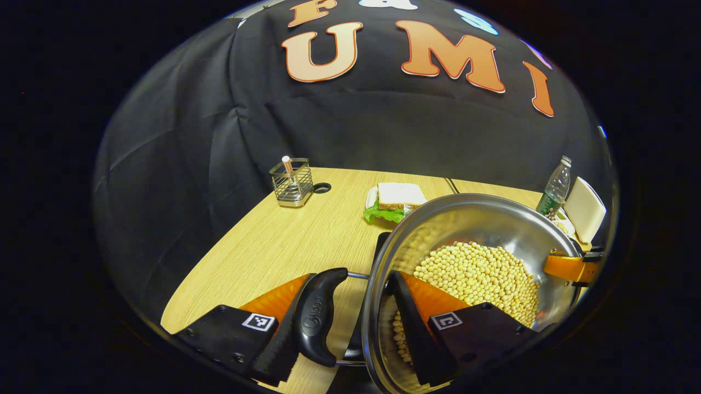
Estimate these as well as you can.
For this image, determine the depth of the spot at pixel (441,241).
174 mm
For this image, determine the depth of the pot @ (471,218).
165 mm
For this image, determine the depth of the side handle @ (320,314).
75 mm
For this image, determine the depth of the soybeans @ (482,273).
131 mm
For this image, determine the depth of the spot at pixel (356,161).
656 mm
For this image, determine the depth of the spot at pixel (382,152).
602 mm
